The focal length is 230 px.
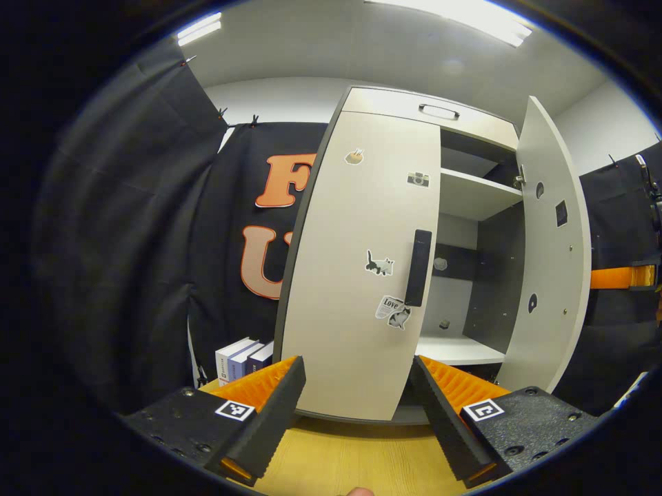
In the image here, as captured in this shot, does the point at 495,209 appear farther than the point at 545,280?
Yes

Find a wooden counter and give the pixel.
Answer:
[335, 462]

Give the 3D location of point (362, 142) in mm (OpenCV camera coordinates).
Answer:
(64, -271, 445)

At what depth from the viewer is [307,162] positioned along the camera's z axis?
0.935 m

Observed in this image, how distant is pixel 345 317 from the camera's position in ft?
1.284

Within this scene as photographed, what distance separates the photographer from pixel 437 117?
0.442 meters

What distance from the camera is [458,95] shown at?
1.209m

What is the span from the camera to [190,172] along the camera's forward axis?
0.769 meters

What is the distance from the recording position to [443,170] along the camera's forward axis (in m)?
0.411

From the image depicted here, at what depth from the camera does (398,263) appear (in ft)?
1.283

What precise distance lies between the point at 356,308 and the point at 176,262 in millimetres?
809

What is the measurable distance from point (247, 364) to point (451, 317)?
644mm

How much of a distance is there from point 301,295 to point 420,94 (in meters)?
0.712

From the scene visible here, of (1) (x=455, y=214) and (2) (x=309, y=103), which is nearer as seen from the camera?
(1) (x=455, y=214)

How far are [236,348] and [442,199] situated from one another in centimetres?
70.6

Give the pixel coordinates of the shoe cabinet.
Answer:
[397, 102]

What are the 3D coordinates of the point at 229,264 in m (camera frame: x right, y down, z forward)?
(-0.475, 0.086, 0.948)

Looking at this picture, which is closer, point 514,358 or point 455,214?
point 514,358

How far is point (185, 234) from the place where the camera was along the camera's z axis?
80.8cm
